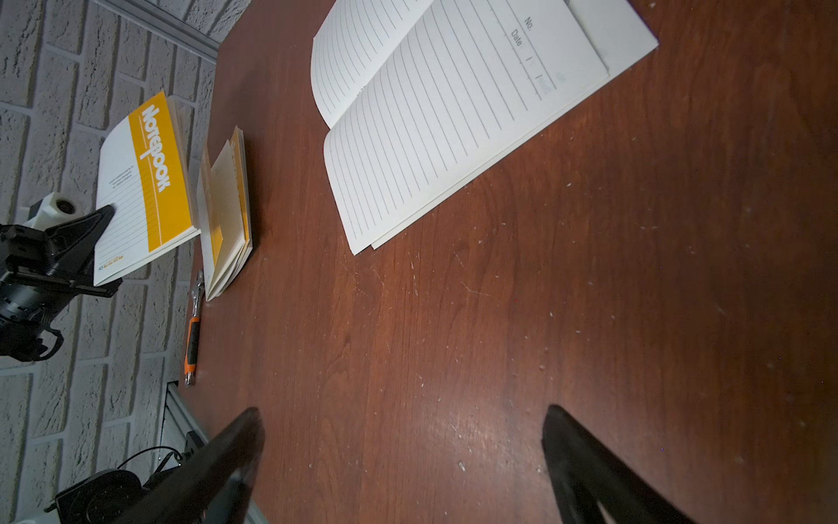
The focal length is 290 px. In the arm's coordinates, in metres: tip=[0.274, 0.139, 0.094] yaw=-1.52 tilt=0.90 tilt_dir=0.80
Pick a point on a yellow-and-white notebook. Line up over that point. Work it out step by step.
Yellow-and-white notebook: pixel (144, 186)
Where the gripper would land: (512, 378)
Offset right in the picture ≈ -0.400 m
Offset up in the picture ≈ 0.169 m
Picture right, in the arm's axes = (cos(yaw), sin(yaw)) = (cos(-1.52), sin(-1.52)) = (0.051, -0.999)
Picture up, in the arm's axes = (-sin(yaw), cos(yaw)) = (0.999, 0.051)
Move = offset right * picture right + offset up * picture up = -0.400 * (0.051, -0.999) + 0.169 * (0.999, 0.051) = (0.148, 0.408) m
Goal = tip + move = (0.274, 0.139) + (0.148, 0.408) = (0.422, 0.547) m
Distance to move = sqrt(0.148^2 + 0.408^2) = 0.434 m
Lined up to begin with (within 0.02 m)? 0.434 >= 0.02, so no
